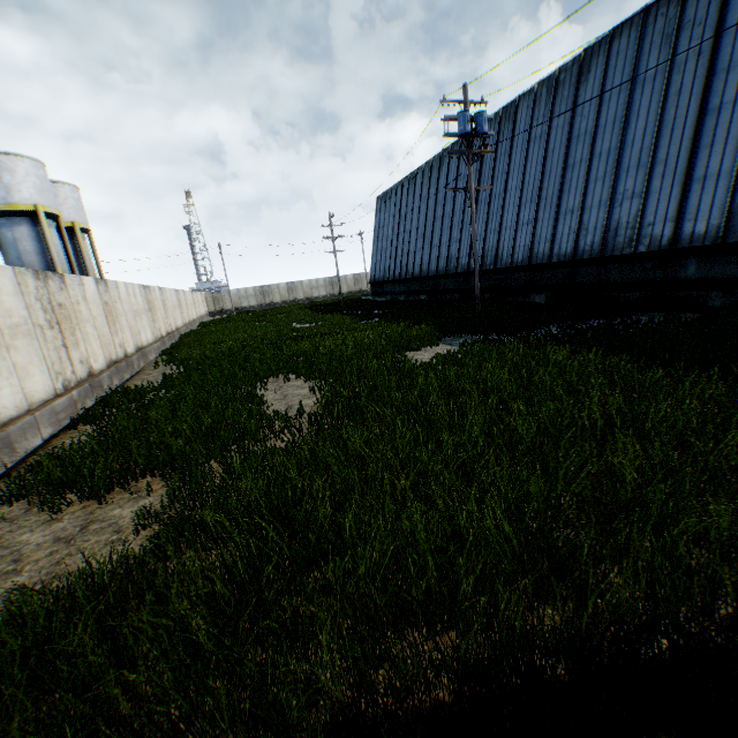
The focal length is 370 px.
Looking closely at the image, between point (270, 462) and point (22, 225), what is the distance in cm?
2917

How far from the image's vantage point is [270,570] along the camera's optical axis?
2.96m

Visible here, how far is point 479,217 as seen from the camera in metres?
24.7

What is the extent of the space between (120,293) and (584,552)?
1741 centimetres

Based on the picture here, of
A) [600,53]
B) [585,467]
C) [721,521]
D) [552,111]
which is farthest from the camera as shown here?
[552,111]

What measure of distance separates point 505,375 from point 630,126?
15.5 m

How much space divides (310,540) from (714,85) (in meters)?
19.0

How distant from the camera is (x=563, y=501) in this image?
3.81m

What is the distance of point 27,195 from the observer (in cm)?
2289

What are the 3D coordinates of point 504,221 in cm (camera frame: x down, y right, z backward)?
(-888, 819, -2230)

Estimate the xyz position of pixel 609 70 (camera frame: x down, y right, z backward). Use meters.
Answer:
(-13.08, 10.55, -16.19)

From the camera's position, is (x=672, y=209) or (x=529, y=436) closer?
(x=529, y=436)

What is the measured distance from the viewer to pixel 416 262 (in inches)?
1300

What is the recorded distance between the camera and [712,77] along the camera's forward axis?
12641mm

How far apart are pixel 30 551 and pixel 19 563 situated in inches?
7.5

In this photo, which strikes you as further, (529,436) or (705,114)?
(705,114)

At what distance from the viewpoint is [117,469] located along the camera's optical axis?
5488 millimetres

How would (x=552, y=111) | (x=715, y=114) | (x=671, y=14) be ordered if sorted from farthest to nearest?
(x=552, y=111)
(x=671, y=14)
(x=715, y=114)

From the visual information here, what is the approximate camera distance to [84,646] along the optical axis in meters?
2.59

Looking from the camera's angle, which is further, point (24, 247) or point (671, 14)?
point (24, 247)

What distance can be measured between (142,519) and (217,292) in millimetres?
55585

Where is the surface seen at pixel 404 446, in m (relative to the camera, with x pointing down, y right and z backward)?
(1.00, 0.45, -4.74)

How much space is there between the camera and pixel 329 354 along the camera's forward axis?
12.2 metres
